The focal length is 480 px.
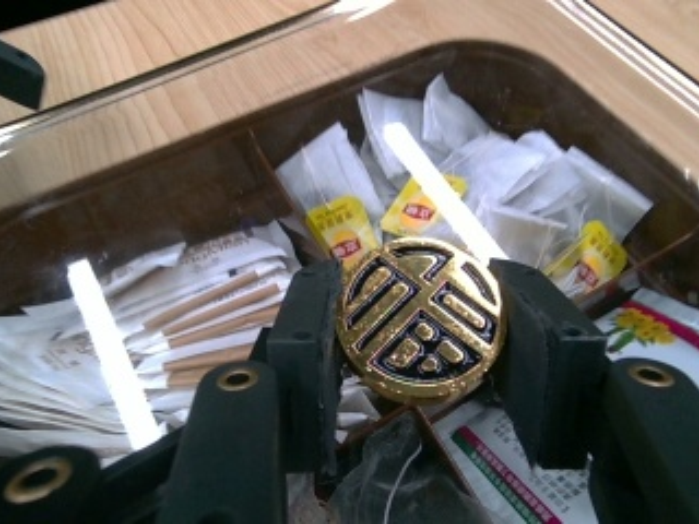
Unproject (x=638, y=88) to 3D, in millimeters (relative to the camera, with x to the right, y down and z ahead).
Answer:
(179, -107, 282)

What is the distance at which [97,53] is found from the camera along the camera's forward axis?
31.8cm

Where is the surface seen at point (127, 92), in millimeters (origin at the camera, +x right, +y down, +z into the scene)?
(-135, -104, 297)

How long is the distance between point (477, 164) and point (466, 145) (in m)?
0.02

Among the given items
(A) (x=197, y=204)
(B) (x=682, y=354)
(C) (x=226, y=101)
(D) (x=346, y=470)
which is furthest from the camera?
(C) (x=226, y=101)

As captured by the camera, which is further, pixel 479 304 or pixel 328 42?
pixel 328 42

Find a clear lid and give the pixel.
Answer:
(116, 99)

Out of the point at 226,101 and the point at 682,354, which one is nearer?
the point at 682,354

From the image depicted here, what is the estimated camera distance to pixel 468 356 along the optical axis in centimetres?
8.6

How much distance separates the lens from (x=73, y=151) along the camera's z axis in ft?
0.89

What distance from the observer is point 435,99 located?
0.704 feet

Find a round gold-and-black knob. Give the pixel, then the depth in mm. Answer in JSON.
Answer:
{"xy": [420, 317], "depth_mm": 91}

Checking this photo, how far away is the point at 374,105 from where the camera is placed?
8.10 inches

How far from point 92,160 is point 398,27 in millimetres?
210

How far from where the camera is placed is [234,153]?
199mm

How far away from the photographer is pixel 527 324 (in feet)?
0.26

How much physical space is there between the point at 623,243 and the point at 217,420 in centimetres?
18.7

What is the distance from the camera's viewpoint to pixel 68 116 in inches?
11.30

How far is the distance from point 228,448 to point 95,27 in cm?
36.9
